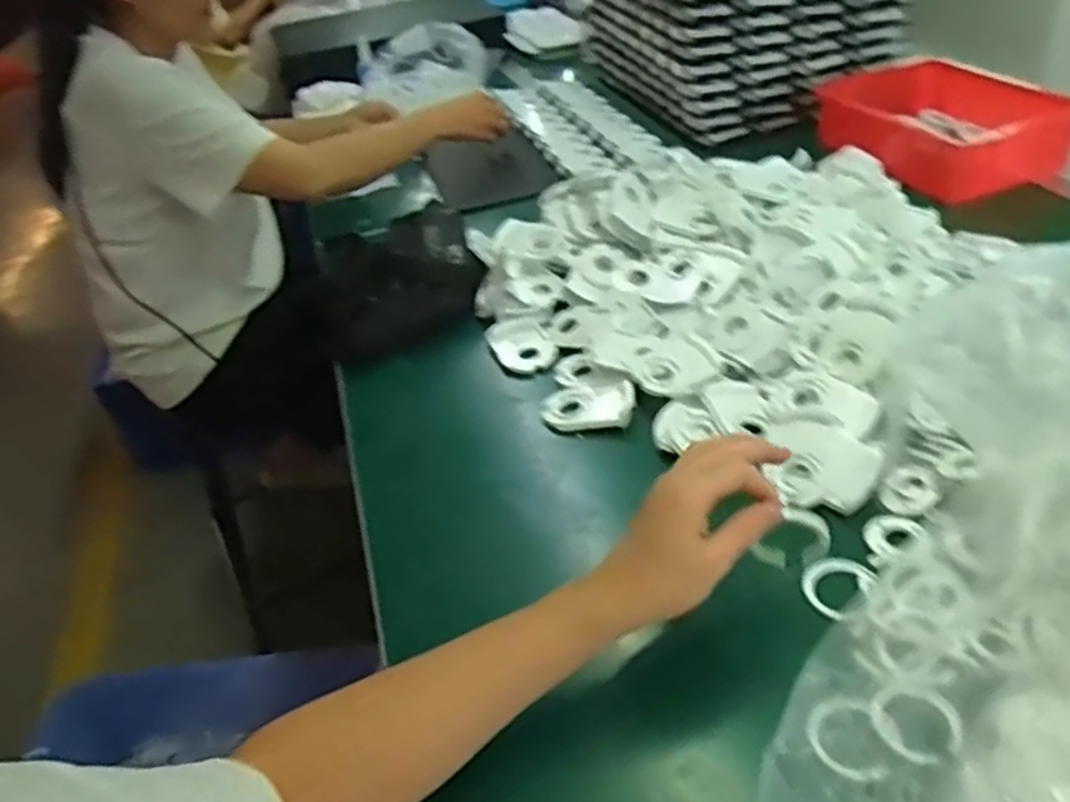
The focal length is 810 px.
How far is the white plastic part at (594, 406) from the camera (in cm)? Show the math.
Edges: (540, 411), (636, 402)
Actual span ≈ 9.0 cm
Span in pixels = √((636 - 540)² + (411 - 402)²) = 96 px
Depth = focal length · actual span / span in pixels = 810 · 9.0 / 96 = 75.9 cm
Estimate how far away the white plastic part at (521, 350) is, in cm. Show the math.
Edges: (498, 321), (539, 372)
Actual span ≈ 6.9 cm
Span in pixels = √((539 - 498)² + (372 - 321)²) = 65 px
Depth = focal length · actual span / span in pixels = 810 · 6.9 / 65 = 86.0 cm
